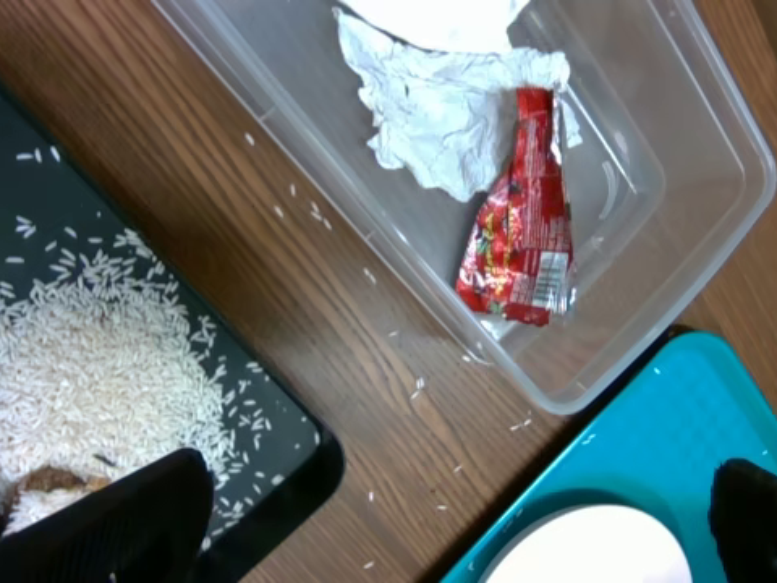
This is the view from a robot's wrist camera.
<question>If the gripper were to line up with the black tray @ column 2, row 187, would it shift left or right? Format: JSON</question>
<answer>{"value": "left"}</answer>
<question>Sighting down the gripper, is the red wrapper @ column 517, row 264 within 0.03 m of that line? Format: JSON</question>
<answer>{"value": false}</answer>
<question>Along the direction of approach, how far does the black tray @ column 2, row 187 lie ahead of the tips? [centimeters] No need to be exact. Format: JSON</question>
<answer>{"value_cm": 17}</answer>
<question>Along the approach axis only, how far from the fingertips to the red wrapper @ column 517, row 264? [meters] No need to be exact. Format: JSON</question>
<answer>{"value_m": 0.22}</answer>
